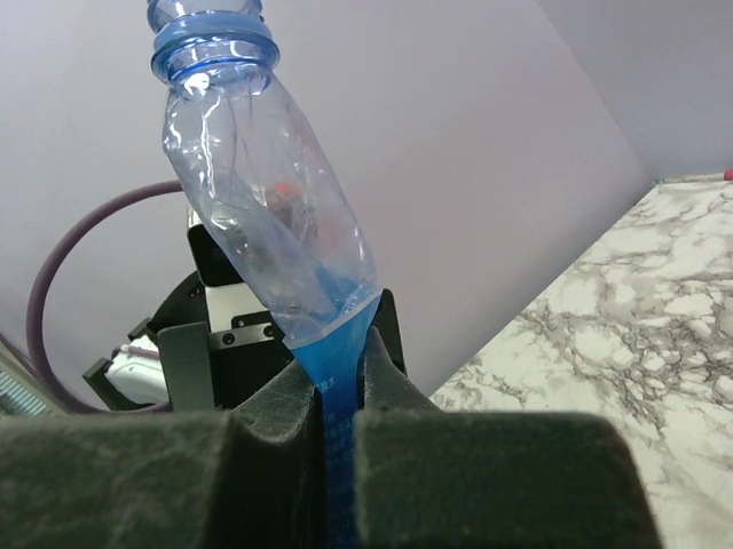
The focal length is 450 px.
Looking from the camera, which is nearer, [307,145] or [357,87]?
[307,145]

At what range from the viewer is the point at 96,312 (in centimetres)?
71.2

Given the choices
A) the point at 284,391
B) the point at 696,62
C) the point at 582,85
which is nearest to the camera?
the point at 284,391

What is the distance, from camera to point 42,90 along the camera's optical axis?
646 mm

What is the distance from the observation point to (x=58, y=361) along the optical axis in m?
0.712

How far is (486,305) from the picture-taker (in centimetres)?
84.9

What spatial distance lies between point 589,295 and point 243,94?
0.723 metres

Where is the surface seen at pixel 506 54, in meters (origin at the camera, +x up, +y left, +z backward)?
(0.395, -0.241, -0.785)

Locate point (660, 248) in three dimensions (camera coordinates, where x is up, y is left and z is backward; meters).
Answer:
(0.045, -0.445, -0.681)

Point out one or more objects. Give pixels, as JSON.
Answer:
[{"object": "crushed clear plastic bottle", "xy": [269, 219]}]

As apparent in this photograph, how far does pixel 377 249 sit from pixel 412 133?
210mm

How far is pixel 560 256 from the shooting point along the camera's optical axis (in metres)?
0.865

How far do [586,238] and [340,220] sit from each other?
34.41 inches

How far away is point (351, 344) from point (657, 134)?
899 millimetres

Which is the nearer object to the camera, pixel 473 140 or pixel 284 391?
pixel 284 391

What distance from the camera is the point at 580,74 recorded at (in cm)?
81.8

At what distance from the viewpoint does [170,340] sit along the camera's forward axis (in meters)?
0.197

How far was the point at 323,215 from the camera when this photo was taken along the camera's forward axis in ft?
0.357
